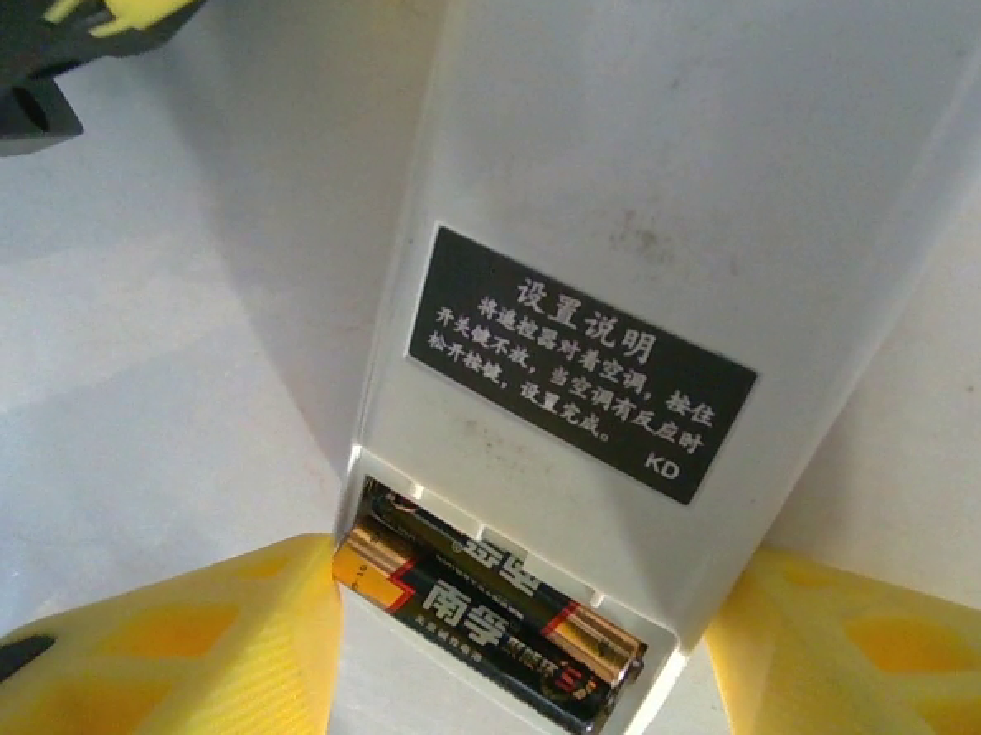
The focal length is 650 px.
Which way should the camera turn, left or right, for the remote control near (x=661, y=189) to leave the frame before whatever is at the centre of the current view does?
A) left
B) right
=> A
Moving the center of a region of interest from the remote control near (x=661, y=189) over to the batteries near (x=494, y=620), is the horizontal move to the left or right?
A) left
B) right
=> A
